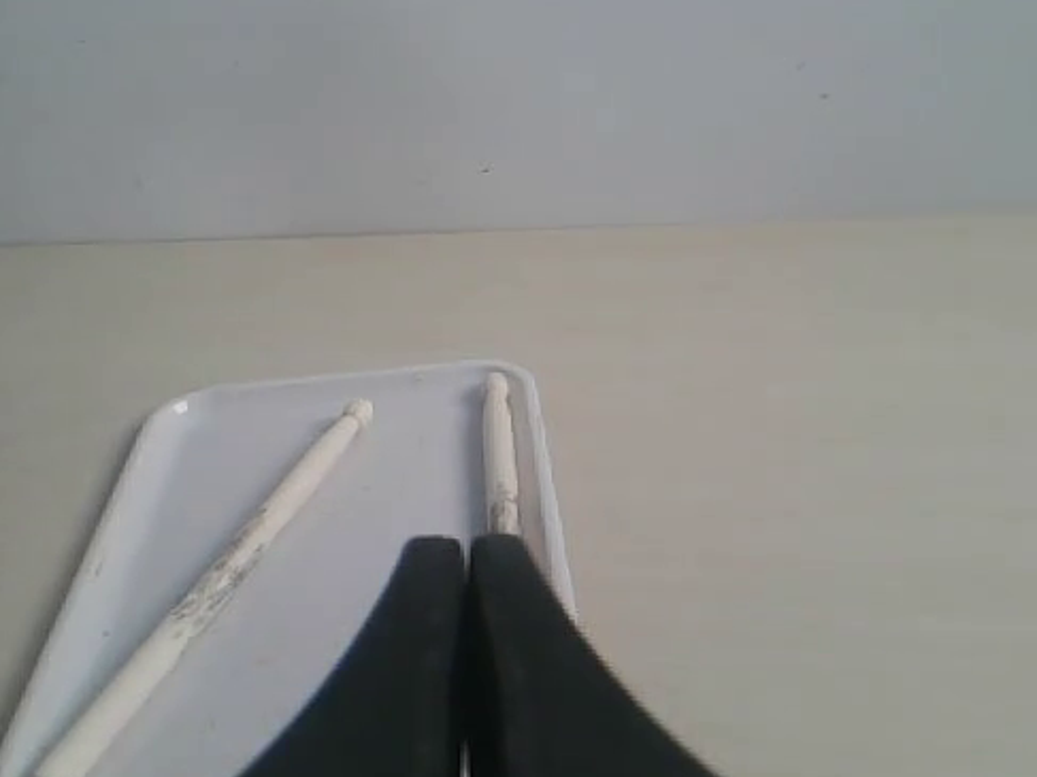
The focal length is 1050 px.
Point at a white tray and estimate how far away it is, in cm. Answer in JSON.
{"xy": [207, 458], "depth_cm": 50.2}
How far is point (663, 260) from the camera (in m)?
0.646
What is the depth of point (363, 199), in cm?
70.9
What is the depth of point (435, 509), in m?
0.452
